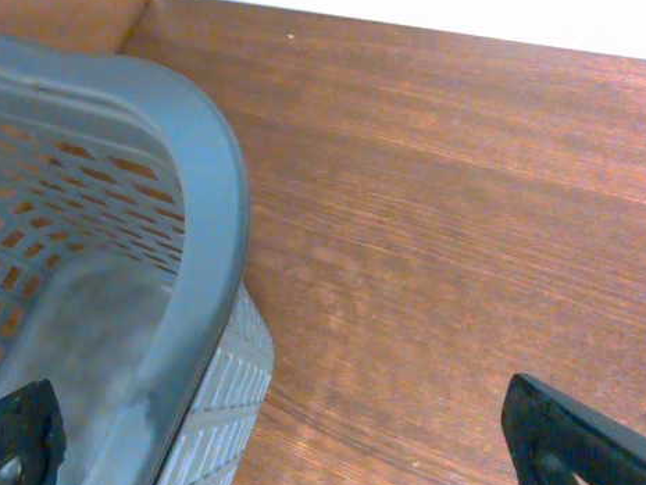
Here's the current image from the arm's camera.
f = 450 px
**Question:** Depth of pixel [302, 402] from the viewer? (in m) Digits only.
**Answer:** 0.372

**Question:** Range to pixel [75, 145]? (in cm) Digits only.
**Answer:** 19.2

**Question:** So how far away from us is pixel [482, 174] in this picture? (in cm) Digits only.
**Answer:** 42.4

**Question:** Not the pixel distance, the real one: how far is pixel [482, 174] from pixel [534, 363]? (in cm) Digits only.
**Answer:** 16.9

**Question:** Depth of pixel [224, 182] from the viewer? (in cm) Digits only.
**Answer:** 13.2

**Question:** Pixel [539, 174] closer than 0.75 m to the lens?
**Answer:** yes

